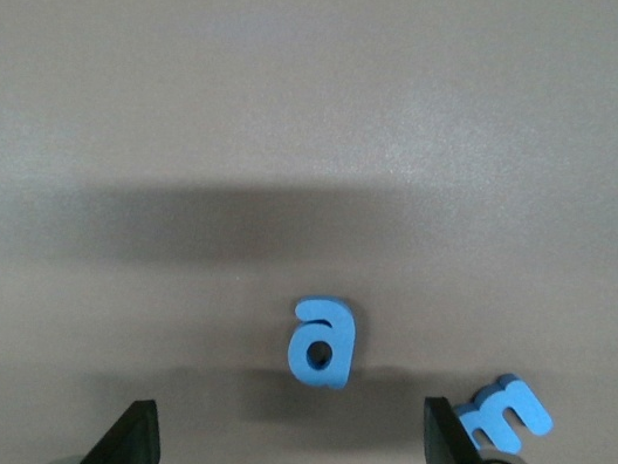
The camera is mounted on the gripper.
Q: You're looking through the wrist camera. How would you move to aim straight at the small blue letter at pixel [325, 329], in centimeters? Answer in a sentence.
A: Go 1.2 centimetres to the right and 2.6 centimetres up.
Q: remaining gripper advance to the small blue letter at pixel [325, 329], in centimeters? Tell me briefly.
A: Approx. 0.7 centimetres.
